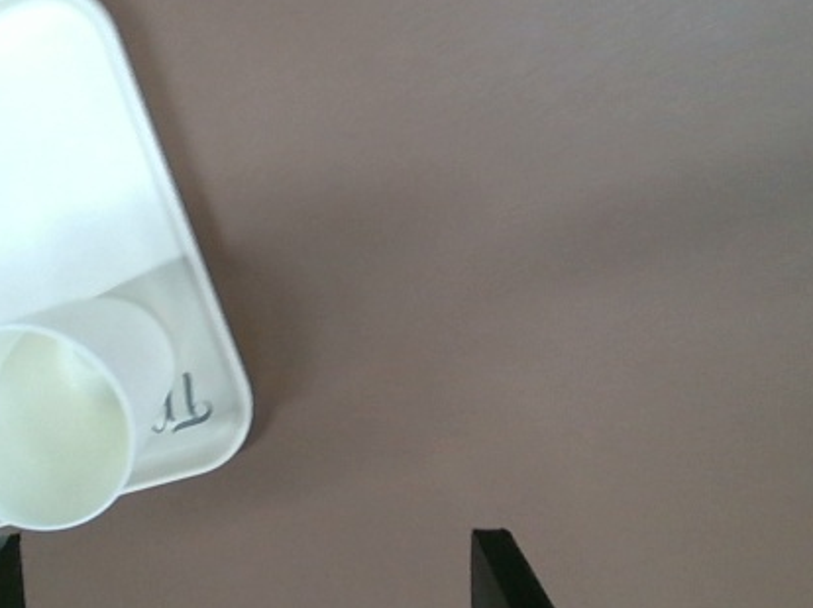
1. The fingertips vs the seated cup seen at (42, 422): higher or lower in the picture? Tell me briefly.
The fingertips are lower in the picture.
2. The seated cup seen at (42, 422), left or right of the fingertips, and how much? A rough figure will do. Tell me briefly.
Just about 10 centimetres left.
